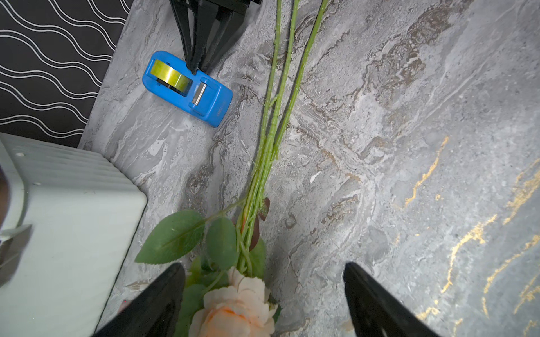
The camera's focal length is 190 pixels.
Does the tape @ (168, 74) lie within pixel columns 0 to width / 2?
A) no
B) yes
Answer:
B
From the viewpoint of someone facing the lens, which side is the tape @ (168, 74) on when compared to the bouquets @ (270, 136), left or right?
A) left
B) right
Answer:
B
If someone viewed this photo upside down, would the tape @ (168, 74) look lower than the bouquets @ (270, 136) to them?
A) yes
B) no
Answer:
A
